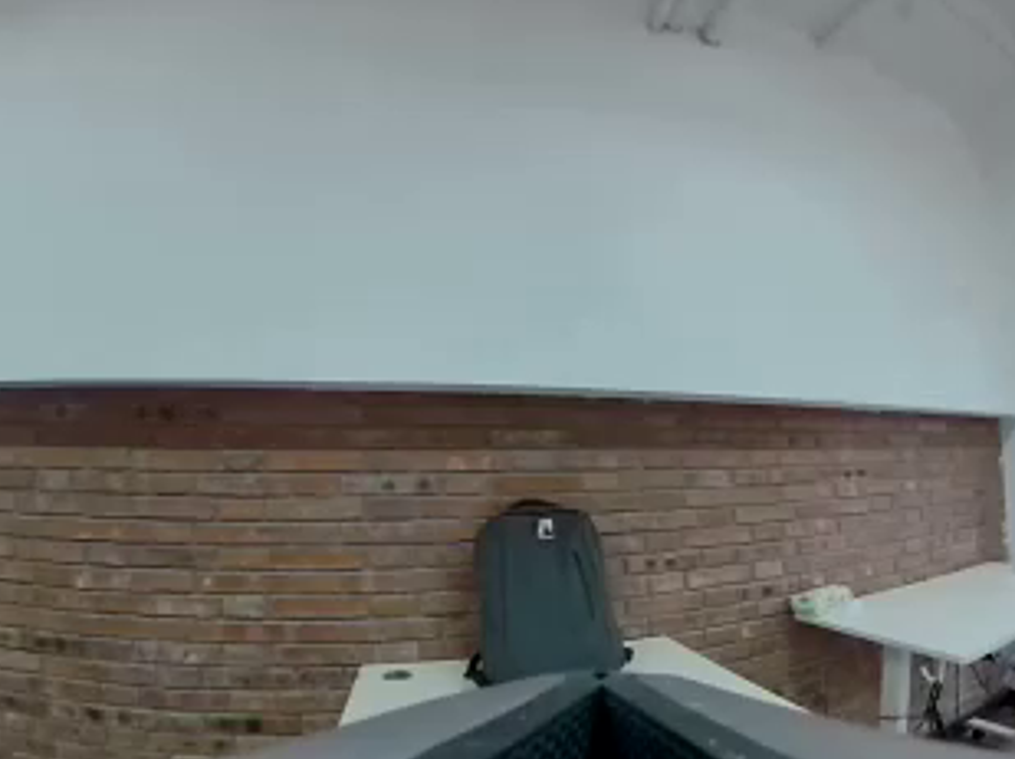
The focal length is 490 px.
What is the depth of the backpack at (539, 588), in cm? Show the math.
Physical size ≈ 27.3 cm
Opposite edges: (479, 594), (607, 582)
Size in the image = √((607 − 479)² + (594 − 582)²) = 129 px
Depth = focal length × physical size ÷ size in the image = 490 × 27.3 ÷ 129 = 103.7 cm
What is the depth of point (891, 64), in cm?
174.5
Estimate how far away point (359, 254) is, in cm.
104.4
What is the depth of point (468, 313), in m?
1.106
